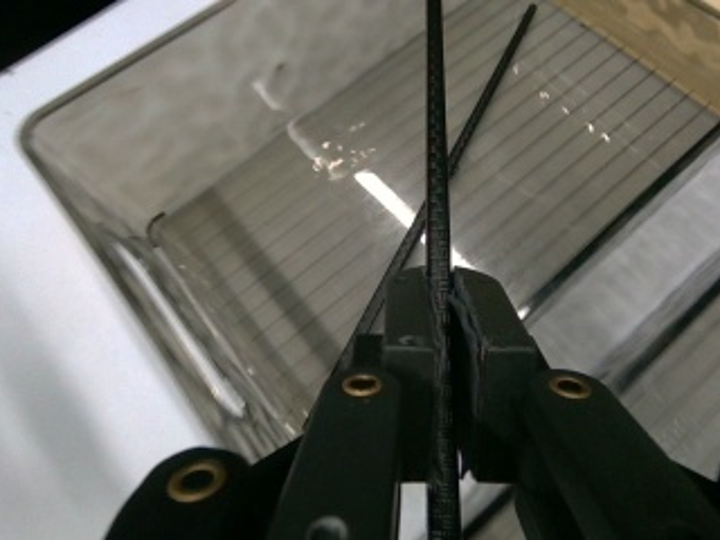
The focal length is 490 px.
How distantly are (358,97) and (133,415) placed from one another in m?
0.18

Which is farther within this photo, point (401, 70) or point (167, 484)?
point (401, 70)

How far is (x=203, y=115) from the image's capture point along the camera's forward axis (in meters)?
0.21

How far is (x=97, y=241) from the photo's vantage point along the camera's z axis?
0.499 feet

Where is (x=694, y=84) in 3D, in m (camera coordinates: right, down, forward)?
(0.162, -0.090, 0.226)

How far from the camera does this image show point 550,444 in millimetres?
61

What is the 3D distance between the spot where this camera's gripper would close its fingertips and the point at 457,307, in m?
0.02

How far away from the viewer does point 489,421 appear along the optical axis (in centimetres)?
7.5

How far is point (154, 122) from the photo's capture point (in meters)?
0.20

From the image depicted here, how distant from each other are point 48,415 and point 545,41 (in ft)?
0.97

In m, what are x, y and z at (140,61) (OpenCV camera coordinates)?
(-0.078, -0.075, 0.179)

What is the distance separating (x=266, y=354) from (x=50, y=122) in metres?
0.12

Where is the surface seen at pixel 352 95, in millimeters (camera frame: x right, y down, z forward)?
(-4, -89, 251)

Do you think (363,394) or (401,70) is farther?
(401,70)

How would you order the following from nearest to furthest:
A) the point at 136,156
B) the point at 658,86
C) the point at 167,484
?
the point at 167,484 < the point at 136,156 < the point at 658,86

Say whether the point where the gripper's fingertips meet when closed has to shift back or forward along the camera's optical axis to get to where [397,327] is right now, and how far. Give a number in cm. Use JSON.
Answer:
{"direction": "back", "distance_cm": 2.9}

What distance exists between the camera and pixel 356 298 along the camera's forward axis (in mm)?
211

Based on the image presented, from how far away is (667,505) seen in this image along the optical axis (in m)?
0.05

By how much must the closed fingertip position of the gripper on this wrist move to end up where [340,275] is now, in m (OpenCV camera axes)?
(-0.024, -0.006, 0.105)

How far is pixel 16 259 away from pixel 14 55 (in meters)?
0.14

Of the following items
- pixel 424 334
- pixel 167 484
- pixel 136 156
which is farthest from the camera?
pixel 136 156

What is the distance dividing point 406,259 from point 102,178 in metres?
0.13

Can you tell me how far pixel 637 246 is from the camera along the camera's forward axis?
20.3cm

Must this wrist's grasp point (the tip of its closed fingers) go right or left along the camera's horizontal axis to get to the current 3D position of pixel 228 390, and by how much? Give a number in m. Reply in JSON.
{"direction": "left", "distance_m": 0.061}

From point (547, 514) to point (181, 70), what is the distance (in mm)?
194

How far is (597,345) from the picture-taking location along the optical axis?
19.1cm

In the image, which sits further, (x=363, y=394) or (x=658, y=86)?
(x=658, y=86)
